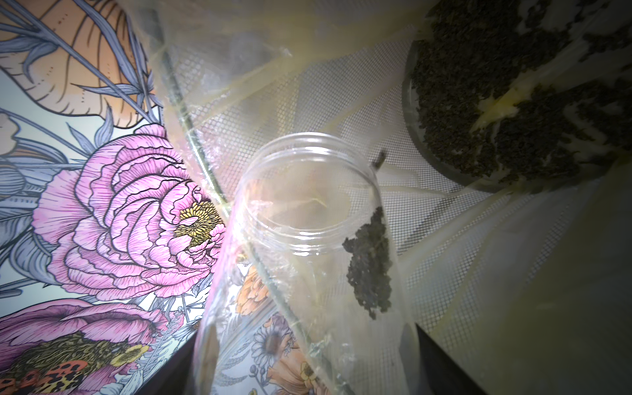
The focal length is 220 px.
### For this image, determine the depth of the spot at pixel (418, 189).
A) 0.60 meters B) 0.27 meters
B

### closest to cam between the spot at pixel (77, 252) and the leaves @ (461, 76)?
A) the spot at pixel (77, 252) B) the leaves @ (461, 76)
B

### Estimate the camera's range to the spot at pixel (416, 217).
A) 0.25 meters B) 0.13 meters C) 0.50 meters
A

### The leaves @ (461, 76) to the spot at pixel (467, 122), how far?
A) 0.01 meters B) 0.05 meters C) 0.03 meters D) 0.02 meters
B

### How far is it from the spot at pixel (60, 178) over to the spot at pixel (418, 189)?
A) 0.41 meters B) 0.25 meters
A

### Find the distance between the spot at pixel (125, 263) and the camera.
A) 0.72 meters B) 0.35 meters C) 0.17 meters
B

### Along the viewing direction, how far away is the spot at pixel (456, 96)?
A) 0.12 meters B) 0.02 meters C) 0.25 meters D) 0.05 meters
C

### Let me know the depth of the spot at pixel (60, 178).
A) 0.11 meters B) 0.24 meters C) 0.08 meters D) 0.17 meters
B

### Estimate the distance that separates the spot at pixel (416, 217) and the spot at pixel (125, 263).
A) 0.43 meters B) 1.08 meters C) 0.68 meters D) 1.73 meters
A

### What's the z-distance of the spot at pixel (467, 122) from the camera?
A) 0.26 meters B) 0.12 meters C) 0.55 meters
A

